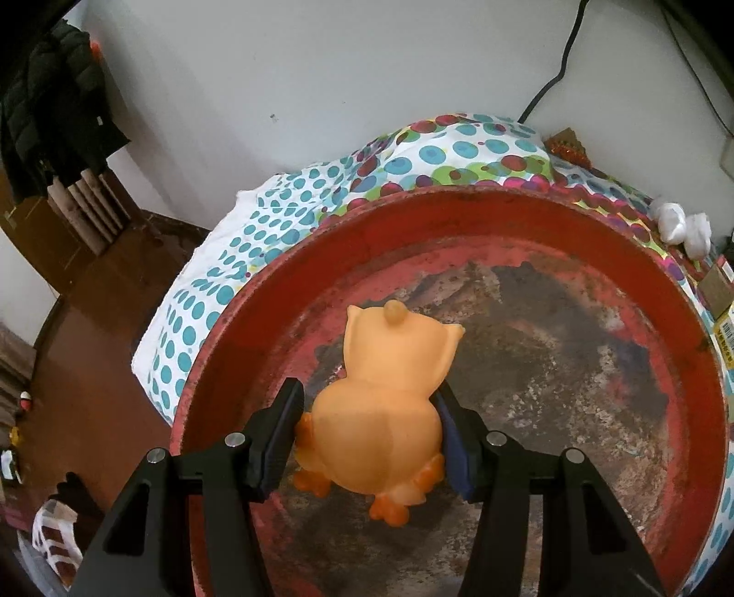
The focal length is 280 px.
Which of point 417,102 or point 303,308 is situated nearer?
point 303,308

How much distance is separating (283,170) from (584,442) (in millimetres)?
685

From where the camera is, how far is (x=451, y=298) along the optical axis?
0.17 m

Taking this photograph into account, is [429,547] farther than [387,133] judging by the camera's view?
No

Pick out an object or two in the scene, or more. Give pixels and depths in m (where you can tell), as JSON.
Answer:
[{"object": "pale orange toy", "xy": [390, 404], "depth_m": 0.091}, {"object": "red tray", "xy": [688, 349]}]

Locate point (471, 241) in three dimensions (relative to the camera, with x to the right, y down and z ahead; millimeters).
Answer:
(74, -49, 185)

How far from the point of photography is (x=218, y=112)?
1.586 feet

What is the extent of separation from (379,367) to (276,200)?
1.571ft

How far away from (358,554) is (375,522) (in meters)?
0.02

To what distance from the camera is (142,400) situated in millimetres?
876

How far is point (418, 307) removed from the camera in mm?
164

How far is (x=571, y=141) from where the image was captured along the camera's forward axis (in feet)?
0.75

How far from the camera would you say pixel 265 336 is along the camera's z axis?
152mm

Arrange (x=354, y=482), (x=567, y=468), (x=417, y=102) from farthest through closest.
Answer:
(x=417, y=102)
(x=354, y=482)
(x=567, y=468)

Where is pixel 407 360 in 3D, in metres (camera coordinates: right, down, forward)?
(0.015, 0.017, 0.100)

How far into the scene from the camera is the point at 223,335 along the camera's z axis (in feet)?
0.41

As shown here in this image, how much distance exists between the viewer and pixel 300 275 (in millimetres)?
157

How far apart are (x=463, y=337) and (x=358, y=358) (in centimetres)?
7.3
